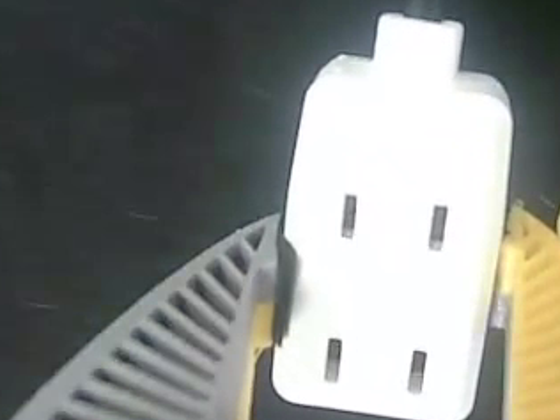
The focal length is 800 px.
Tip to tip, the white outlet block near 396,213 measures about 6.1 cm.
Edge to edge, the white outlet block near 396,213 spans 3.3 cm.
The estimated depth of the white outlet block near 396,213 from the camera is 12.0 cm.
